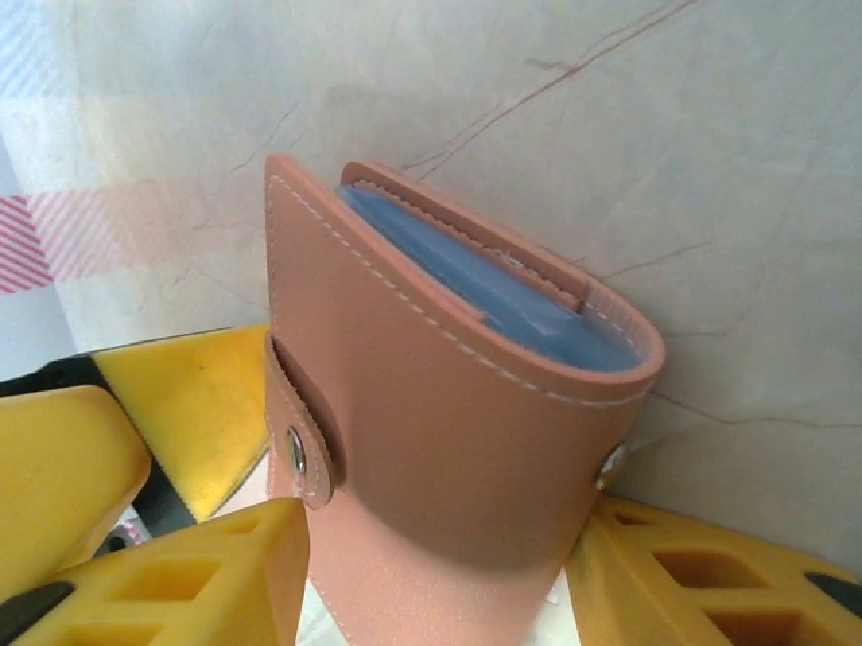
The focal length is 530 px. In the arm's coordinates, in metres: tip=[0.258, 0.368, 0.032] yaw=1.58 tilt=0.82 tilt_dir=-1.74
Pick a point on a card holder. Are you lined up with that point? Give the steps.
Card holder: at (458, 443)
Spot straight below the gripper: (433, 524)
Error right in the image ≈ 0.013 m
Error up in the image ≈ 0.025 m
Image right, in the arm's axes = (cos(yaw), sin(yaw)) = (cos(1.58), sin(1.58)) = (-0.009, 1.000)
Image up, in the arm's axes = (-sin(yaw), cos(yaw)) = (-1.000, -0.009)
Move = error right × image right + error up × image up = 0.013 × (-0.009, 1.000) + 0.025 × (-1.000, -0.009) = (-0.025, 0.013) m
Goal = tip + move = (0.258, 0.368) + (-0.025, 0.013) = (0.233, 0.381) m
Distance to move = √((-0.025)² + 0.013²) = 0.028 m
Lined up (within 0.02 m)? 0.028 ≥ 0.02, so no
